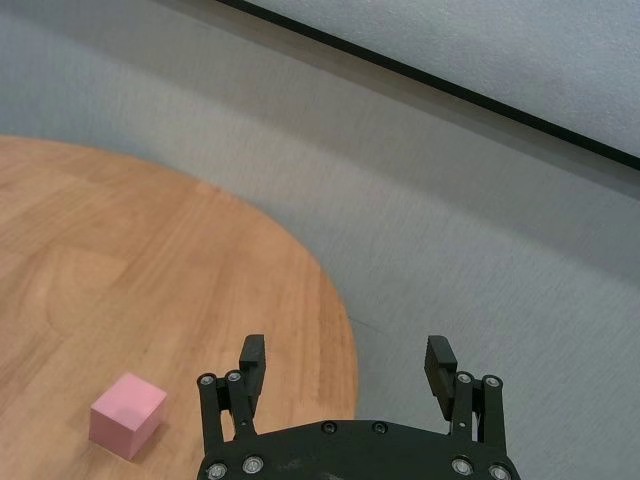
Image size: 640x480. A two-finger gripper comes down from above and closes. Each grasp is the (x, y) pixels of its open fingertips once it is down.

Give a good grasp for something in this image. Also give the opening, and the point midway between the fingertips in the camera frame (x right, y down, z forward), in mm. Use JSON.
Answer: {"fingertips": [[96, 479], [164, 388]], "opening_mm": 67, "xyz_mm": [-114, 115, 242]}

